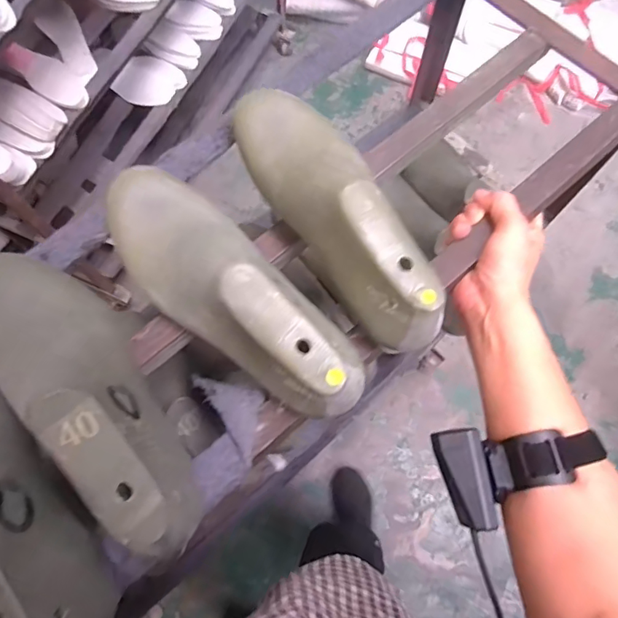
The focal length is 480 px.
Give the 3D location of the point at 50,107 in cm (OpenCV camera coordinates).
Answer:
(-54.2, -42.2, 100.2)

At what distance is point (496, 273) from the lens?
0.376 meters

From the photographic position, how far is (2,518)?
0.279 metres

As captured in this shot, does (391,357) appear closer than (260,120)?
No

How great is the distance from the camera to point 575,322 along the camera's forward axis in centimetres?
150.7

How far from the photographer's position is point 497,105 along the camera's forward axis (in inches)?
69.77

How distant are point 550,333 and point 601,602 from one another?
135.3cm

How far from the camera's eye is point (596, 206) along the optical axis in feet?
5.361

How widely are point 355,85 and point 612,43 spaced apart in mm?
989

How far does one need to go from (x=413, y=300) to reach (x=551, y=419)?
136 mm

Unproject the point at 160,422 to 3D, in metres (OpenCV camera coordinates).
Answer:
(-0.104, 0.080, 0.336)

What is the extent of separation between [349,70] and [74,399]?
188.1cm

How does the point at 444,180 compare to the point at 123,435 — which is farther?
the point at 444,180

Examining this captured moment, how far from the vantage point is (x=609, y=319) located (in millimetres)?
1517

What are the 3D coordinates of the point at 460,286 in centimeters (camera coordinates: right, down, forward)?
(12.7, -1.9, 40.3)

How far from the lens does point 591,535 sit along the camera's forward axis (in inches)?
11.73

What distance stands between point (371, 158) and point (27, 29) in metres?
1.083

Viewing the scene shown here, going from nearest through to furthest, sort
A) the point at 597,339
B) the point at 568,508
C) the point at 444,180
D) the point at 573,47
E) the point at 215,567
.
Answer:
the point at 568,508, the point at 573,47, the point at 444,180, the point at 215,567, the point at 597,339

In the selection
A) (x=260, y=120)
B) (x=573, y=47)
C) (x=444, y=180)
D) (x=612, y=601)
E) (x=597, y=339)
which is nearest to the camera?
(x=612, y=601)

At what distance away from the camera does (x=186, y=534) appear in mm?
298

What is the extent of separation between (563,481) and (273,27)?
6.237 ft

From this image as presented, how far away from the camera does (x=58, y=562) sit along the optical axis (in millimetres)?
279

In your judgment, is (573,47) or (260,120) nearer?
(260,120)
